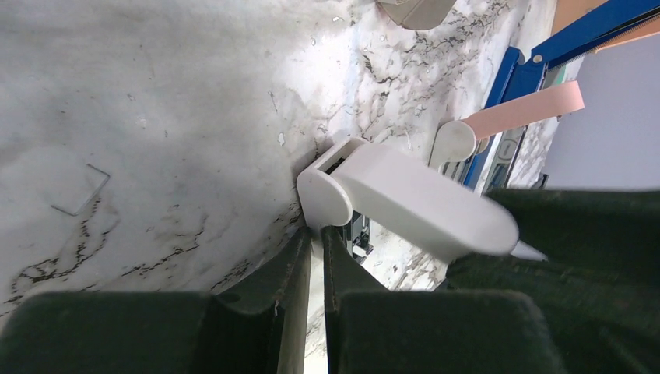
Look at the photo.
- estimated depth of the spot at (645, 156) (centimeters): 55
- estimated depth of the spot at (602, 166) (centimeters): 59
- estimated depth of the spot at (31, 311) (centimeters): 3
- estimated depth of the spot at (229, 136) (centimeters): 11
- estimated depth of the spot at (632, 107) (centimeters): 54
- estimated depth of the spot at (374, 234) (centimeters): 21
